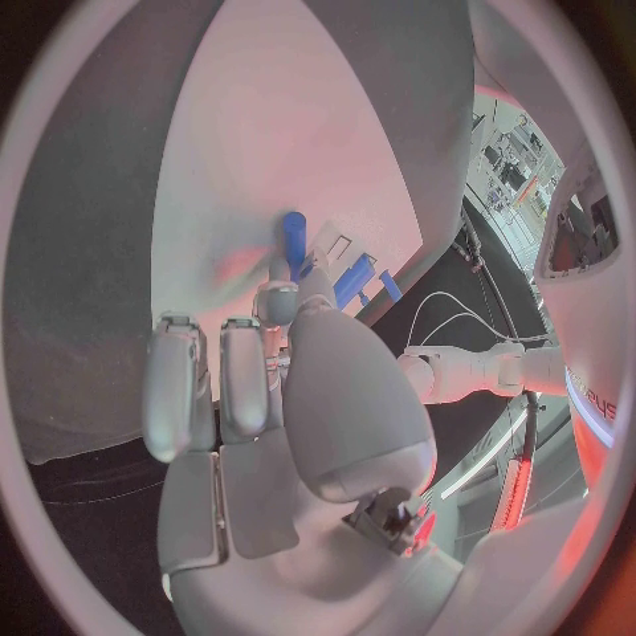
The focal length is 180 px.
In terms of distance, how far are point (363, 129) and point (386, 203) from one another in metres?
0.07

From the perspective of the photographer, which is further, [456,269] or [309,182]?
[456,269]

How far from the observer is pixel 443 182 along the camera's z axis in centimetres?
17.2

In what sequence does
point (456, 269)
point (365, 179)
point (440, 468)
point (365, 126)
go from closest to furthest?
1. point (365, 126)
2. point (365, 179)
3. point (456, 269)
4. point (440, 468)

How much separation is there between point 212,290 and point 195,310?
1.9 cm

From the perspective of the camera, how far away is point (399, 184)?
135mm

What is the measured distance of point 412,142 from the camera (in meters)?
0.10

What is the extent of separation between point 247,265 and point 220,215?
3.8 centimetres

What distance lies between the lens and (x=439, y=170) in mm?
149

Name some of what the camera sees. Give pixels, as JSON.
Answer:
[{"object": "small blue peg", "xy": [292, 241]}]

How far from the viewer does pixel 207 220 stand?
0.247 ft

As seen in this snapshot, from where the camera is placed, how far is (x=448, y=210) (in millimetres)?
256

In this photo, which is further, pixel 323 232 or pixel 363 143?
pixel 323 232

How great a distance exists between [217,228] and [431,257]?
1.870ft

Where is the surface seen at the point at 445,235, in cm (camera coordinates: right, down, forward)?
(36.2, -17.5, 37.9)

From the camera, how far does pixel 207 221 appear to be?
7.6cm

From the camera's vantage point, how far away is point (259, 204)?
3.39 inches

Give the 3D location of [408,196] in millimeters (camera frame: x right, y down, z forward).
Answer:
(103, -101, 155)
